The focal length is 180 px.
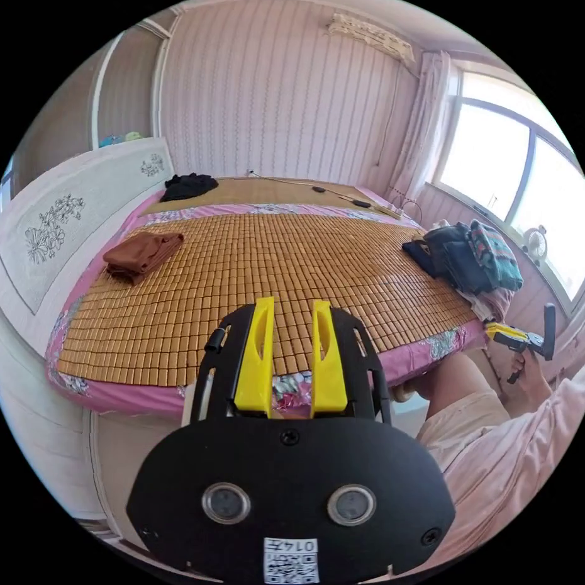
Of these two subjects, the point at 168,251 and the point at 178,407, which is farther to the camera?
the point at 168,251

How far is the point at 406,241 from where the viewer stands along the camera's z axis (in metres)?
0.88

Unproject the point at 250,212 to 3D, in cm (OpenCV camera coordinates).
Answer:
(-21.7, -41.0, 85.3)

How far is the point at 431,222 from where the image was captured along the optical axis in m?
1.42

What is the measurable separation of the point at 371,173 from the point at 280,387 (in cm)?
225.1

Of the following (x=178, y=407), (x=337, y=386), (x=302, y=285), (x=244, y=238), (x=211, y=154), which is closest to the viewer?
(x=337, y=386)

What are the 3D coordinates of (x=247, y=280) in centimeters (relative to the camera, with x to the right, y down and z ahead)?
(-12.9, -3.5, 49.8)

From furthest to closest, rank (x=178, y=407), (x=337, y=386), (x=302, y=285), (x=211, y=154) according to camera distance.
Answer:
(x=211, y=154) > (x=302, y=285) > (x=178, y=407) > (x=337, y=386)

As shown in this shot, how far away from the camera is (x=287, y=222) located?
0.80 meters

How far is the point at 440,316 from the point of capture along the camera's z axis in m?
0.48

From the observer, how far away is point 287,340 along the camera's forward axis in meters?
0.38

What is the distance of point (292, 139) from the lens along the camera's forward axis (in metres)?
1.34

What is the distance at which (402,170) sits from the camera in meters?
1.48

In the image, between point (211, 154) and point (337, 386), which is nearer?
point (337, 386)

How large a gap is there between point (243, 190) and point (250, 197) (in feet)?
0.62

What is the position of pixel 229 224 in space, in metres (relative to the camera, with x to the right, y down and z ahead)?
(-0.282, -0.306, 0.738)

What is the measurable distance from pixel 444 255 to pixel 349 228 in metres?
0.49

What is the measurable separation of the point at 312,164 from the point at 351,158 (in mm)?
440

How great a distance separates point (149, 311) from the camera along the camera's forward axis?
0.38m

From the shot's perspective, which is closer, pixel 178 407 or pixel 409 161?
pixel 178 407

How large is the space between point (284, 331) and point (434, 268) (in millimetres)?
742

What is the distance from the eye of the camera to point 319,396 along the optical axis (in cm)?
6.3

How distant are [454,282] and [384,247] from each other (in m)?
0.38
